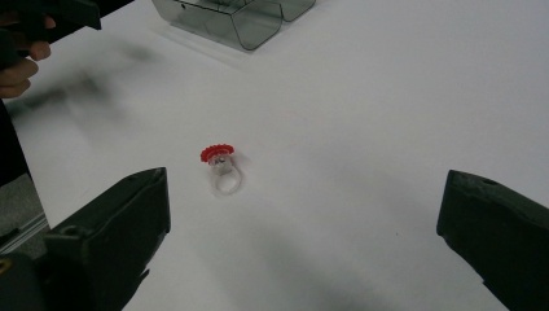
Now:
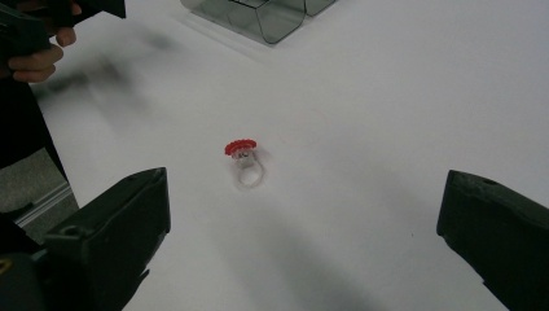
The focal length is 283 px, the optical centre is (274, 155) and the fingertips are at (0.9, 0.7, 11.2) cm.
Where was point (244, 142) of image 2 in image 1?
[221, 147]
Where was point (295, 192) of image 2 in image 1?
[275, 196]
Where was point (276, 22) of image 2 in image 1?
[253, 29]
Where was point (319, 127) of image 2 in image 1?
[299, 130]
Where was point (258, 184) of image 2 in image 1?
[236, 190]
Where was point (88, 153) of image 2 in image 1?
[63, 168]
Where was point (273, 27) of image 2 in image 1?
[251, 34]
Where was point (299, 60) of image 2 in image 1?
[278, 64]
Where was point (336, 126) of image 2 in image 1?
[316, 128]
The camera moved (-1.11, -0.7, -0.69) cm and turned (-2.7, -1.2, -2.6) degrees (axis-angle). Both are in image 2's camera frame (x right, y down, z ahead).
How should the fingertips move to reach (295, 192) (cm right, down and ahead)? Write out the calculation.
Match in image 1: (275, 196)
Lens distortion: small
Without the rotation = (275, 196) rotated by (2.7, 1.2, 2.6) degrees = (279, 183)
Parallax in x = 279 − 295 = -16 px
Pixels from centre = 279 − 274 = 5 px
Depth = (focal length × move right − pixels from centre × move ahead) / parallax = (283 × (-1.11) − 5 × (-0.69)) / (-16) = (-314.13 − (-3.45)) / (-16) = -310.68 / (-16) = 19.4 cm
Right of the camera = (x − centre x) × depth / focal length = (295 − 274) × 19.4 / 283 = 1.4 cm
Down from the camera = (y − centre y) × depth / focal length = (192 − 155) × 19.4 / 283 = 2.5 cm
From the fingertips = (right, down, depth) − fingertips = (1.4, 2.5, 19.4) − (0.9, 0.7, 11.2) = (0.5, 1.8, 8.2) cm
Would closing now pinch that exact spot? no
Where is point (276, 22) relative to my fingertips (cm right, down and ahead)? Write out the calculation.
Match in image 1: (253, 29)
Lens distortion: small
Without the rotation = (253, 29) rotated by (2.7, 1.2, 2.6) degrees = (265, 12)
Parallax in x = 265 − 276 = -11 px
Pixels from centre = 265 − 274 = -9 px
Depth = (focal length × move right − pixels from centre × move ahead) / parallax = (283 × (-1.11) − (-9) × (-0.69)) / (-11) = (-314.13 − 6.21) / (-11) = -320.34 / (-11) = 29.1 cm
Right of the camera = (x − centre x) × depth / focal length = (276 − 274) × 29.1 / 283 = 0.2 cm
Down from the camera = (y − centre y) × depth / focal length = (22 − 155) × 29.1 / 283 = -13.7 cm
From the fingertips = (right, down, depth) − fingertips = (0.2, -13.7, 29.1) − (0.9, 0.7, 11.2) = (-0.7, -14.4, 17.9) cm
Would closing now pinch that exact spot? no
